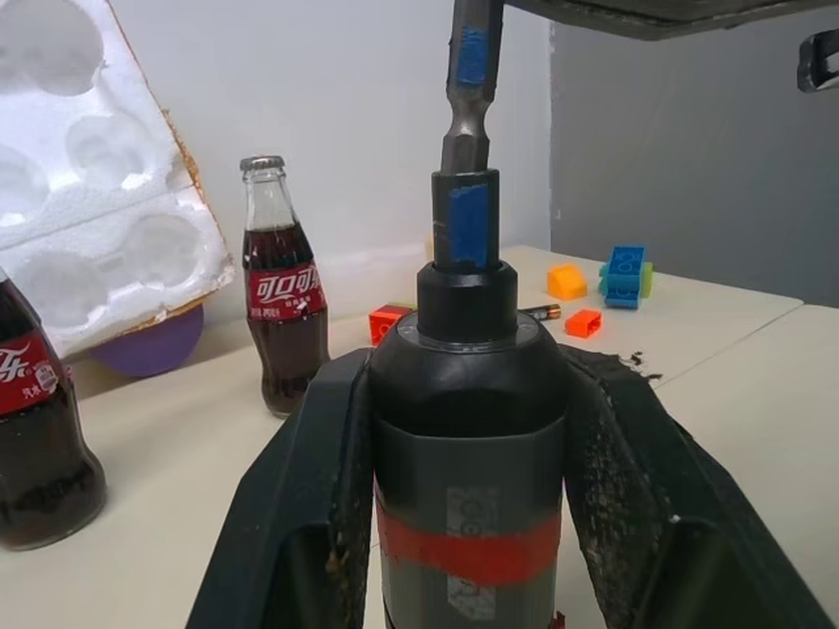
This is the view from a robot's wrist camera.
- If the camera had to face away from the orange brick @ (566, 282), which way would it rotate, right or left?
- Left
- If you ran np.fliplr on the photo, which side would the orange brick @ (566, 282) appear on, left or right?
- Left
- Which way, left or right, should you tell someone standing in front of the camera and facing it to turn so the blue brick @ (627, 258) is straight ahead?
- Left
